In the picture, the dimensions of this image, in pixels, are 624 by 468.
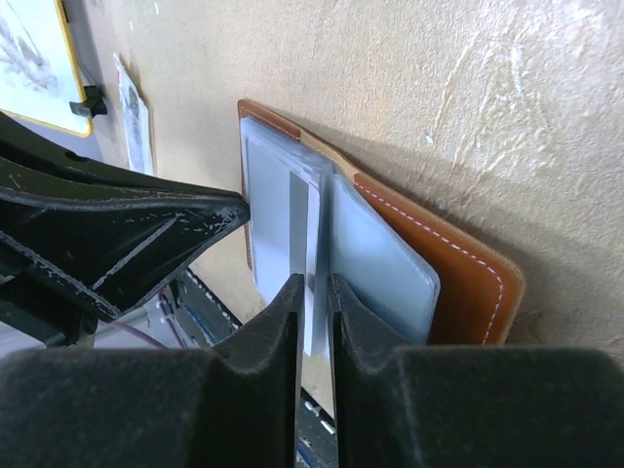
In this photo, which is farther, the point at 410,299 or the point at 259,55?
the point at 259,55

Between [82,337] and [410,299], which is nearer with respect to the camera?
[410,299]

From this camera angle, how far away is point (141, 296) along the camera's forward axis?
7.24 inches

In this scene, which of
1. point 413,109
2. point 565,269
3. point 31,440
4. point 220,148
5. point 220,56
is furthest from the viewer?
point 220,148

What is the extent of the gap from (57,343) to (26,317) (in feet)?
0.057

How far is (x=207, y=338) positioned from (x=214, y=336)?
0.015 meters

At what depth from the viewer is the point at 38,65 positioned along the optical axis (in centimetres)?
44.2

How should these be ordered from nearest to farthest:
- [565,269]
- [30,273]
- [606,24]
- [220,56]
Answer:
[606,24]
[565,269]
[30,273]
[220,56]

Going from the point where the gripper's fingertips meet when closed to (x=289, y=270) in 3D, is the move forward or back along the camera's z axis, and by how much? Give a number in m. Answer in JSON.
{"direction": "forward", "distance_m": 0.020}

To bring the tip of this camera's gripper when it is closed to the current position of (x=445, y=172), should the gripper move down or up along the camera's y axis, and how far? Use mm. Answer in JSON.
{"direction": "up", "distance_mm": 35}

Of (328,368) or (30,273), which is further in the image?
(328,368)

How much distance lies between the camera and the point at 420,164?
114 mm

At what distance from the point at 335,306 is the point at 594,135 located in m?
0.072

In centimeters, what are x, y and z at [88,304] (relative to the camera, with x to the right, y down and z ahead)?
(-10.4, 3.0, 17.2)

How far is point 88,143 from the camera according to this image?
675mm

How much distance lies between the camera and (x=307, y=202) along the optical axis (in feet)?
0.454

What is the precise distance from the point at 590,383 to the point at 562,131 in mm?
66

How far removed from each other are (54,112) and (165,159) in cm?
25.6

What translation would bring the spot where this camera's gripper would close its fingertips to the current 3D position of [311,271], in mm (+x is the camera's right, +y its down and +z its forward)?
(-2, -3, -1)

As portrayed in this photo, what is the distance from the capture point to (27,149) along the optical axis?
0.156 meters

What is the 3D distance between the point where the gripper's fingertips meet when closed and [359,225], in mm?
37

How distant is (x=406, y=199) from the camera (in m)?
0.113

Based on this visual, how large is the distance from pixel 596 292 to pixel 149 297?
6.97 inches

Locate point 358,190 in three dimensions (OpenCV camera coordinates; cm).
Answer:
(1.3, -1.6, 12.5)

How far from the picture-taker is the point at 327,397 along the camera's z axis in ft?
0.747

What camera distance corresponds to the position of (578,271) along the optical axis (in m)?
0.087

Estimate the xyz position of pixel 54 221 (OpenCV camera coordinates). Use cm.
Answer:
(-10.8, -0.7, 15.5)
